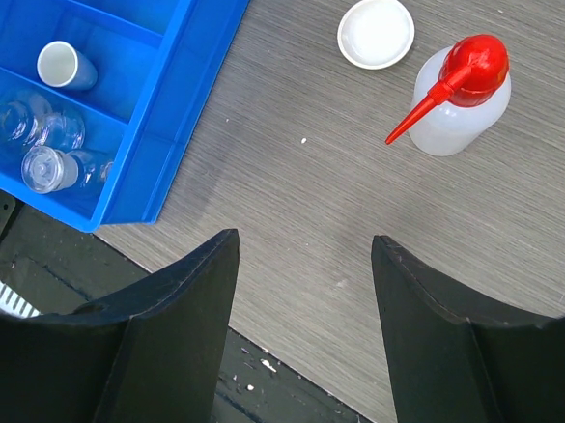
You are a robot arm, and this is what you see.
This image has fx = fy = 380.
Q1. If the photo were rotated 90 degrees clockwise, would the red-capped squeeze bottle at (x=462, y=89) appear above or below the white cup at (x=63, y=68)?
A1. Below.

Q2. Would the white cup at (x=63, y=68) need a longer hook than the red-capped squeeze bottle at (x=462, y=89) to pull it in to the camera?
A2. Yes.

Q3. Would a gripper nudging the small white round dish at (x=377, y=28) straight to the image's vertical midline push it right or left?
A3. Left.

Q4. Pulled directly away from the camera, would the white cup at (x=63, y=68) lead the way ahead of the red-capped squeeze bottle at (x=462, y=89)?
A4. Yes.

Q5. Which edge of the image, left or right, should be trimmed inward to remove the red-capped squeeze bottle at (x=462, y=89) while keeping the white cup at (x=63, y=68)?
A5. Right.

